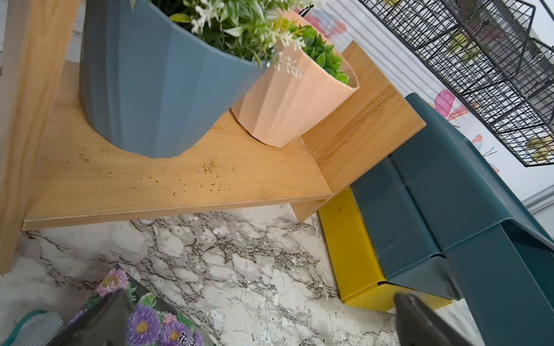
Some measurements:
1. Is the distance from the camera to pixel 351,28 smaller than the distance from the camera to pixel 144,95? (Y/N)
N.
2. Which sits closer to the camera, pixel 150,35 or pixel 202,181, in this frame?
Pixel 150,35.
3. From where this photo was taken, how far away is pixel 374,86?
Approximately 0.369 meters.
4. What depth does the camera see pixel 252,16 at?
Approximately 0.167 meters.
